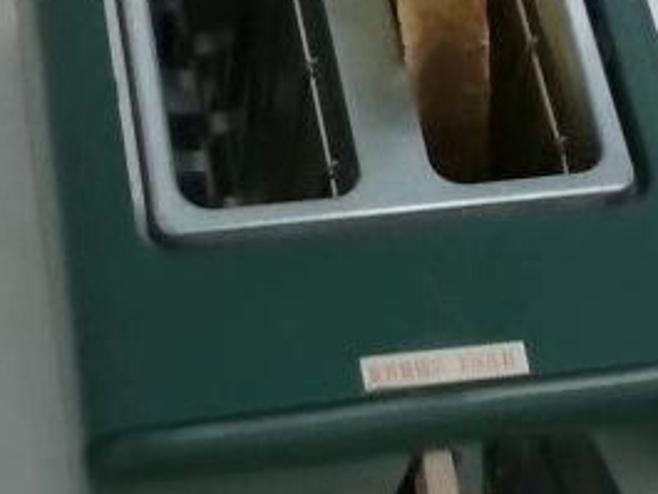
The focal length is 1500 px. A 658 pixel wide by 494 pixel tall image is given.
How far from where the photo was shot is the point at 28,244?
0.44 m

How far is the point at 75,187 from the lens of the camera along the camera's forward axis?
0.27m

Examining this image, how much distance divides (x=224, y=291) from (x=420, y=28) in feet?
0.21

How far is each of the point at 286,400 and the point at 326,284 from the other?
0.93 inches

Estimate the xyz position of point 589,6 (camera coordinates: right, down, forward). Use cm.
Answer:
(5.2, -4.8, 30.3)

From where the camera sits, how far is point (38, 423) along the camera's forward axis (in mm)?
415

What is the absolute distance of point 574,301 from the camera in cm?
26.7

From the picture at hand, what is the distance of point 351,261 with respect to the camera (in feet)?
0.87

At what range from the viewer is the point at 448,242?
0.27m

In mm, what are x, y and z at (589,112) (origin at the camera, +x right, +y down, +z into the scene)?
(49, -25, 289)

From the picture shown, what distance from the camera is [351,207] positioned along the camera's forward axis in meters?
0.27

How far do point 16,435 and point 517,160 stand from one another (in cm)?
17.2

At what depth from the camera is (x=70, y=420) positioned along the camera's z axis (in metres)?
0.28

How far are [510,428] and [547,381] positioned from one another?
10 millimetres

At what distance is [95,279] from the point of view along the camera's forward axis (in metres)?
0.26

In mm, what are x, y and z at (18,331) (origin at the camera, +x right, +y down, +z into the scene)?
(-89, 24, 428)

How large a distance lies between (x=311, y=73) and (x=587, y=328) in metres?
0.08

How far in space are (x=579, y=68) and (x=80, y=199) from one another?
0.10m
